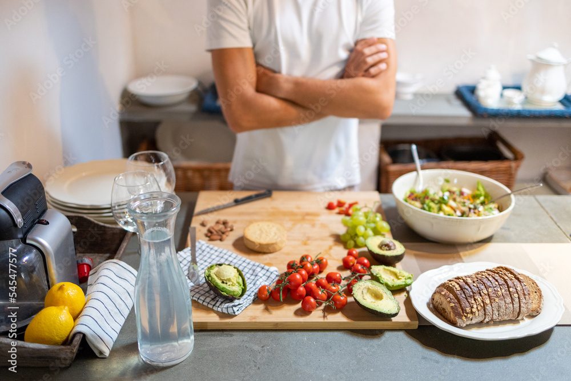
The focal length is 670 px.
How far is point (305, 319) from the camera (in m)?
1.18
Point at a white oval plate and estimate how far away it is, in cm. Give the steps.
Location: (478, 328)
Edge pixels: (411, 292), (561, 318)
Size in the image = √((561 − 411)² + (318 − 292)²) = 152 px
Physical size ≈ 26.6 cm
Distance from the camera = focal length × physical size ÷ size in the image = 670 × 26.6 ÷ 152 = 117.2 cm
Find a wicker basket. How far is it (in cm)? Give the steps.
Location: (474, 167)
Edge pixels: (380, 163), (522, 159)
Size in the image = √((522 − 380)² + (163 − 159)²) = 142 px
Physical size ≈ 49.7 cm
Distance from the camera = focal length × physical size ÷ size in the image = 670 × 49.7 ÷ 142 = 234.5 cm
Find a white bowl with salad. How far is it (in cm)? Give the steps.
Location: (451, 205)
Edge pixels: (394, 199), (510, 211)
Size in the image = √((510 − 394)² + (211 − 199)²) = 117 px
Physical size ≈ 24.6 cm
Distance from the camera = focal length × physical size ÷ size in the image = 670 × 24.6 ÷ 117 = 140.9 cm
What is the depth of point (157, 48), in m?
2.47
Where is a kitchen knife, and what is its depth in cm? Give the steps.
Location: (237, 202)
Edge pixels: (194, 214), (271, 192)
Size in the image = √((271 − 194)² + (214 − 192)²) = 80 px
Physical size ≈ 18.6 cm
Distance from the camera = focal length × physical size ÷ size in the image = 670 × 18.6 ÷ 80 = 155.8 cm
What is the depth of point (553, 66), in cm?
220.9
